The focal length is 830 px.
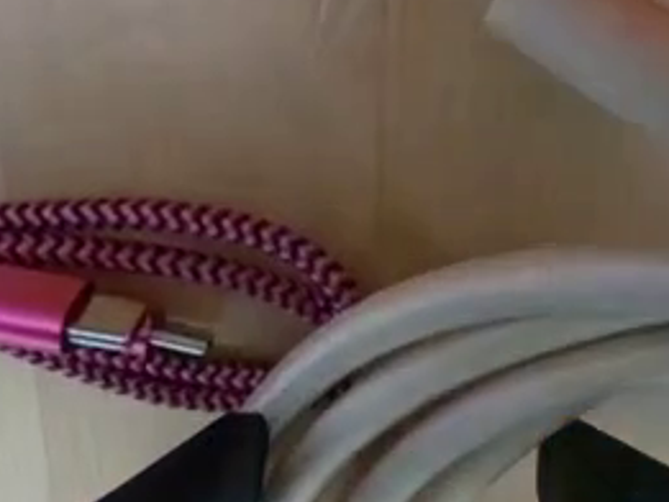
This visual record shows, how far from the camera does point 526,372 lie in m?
0.10

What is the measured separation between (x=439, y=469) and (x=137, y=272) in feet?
0.15

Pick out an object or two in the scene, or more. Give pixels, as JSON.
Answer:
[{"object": "magenta braided cable", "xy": [3, 311]}]

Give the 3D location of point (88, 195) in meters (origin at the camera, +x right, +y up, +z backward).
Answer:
(-0.029, 0.006, -0.098)

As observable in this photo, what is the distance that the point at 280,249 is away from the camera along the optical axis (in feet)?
0.32

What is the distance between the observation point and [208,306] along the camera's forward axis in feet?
0.34

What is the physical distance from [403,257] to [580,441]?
3.0 cm

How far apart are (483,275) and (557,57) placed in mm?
24

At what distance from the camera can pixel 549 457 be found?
0.10 meters

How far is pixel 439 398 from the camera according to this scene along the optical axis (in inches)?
3.95

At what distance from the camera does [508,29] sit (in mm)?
80

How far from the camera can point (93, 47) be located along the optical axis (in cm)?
9.1

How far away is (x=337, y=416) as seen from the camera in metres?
0.10

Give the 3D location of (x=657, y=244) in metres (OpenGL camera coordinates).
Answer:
(0.037, 0.001, -0.097)

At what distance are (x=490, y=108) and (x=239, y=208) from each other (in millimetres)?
30
